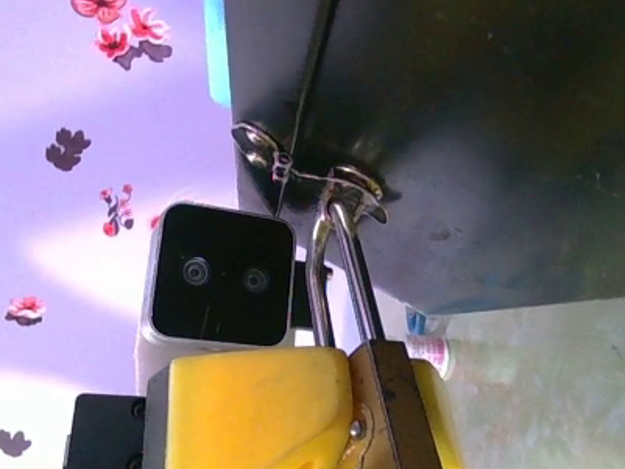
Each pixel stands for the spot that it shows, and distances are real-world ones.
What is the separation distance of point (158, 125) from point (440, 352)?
565 millimetres

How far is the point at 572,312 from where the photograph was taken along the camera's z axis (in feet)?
0.820

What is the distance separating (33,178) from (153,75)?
0.665 ft

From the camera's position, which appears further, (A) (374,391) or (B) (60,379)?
(B) (60,379)

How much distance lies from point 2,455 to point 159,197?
0.375m

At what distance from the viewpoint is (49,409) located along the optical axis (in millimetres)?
784

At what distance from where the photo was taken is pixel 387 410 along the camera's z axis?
0.292 feet

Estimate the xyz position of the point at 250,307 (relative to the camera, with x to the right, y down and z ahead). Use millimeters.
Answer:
(-19, 23, 189)

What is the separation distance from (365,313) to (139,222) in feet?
2.458

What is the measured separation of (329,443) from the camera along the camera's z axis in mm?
93

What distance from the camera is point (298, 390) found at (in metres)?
0.099

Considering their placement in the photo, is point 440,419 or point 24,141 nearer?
point 440,419

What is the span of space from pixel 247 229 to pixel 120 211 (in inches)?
26.30

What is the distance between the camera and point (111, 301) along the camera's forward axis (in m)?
0.806

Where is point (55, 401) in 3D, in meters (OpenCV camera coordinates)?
(-0.321, 0.210, 0.785)

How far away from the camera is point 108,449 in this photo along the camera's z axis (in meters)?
0.154

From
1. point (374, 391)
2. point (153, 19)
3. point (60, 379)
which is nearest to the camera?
point (374, 391)

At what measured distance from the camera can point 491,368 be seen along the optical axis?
13.05 inches

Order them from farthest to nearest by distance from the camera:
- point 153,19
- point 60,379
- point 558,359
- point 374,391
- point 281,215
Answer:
point 153,19 > point 60,379 > point 558,359 > point 281,215 > point 374,391

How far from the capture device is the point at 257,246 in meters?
0.193

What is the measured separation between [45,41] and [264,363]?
0.850 meters

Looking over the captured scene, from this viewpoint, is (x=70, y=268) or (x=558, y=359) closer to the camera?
(x=558, y=359)

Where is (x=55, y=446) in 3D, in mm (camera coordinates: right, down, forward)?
(-321, 266, 779)
